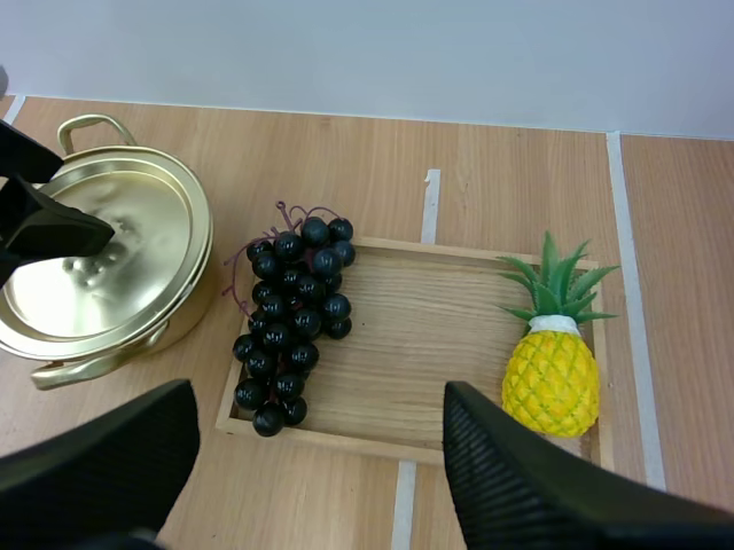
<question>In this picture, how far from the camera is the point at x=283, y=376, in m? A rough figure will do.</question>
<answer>About 0.29m from the camera.</answer>
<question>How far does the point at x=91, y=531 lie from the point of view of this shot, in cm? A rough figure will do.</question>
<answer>Close to 7cm.</answer>
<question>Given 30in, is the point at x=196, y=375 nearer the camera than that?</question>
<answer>Yes</answer>
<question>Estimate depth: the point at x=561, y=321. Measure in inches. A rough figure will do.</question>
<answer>I'd say 11in.</answer>
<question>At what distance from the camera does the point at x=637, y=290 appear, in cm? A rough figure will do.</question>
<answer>I'd say 35cm.</answer>
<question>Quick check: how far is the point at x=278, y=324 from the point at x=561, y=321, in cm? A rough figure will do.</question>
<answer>About 18cm.</answer>
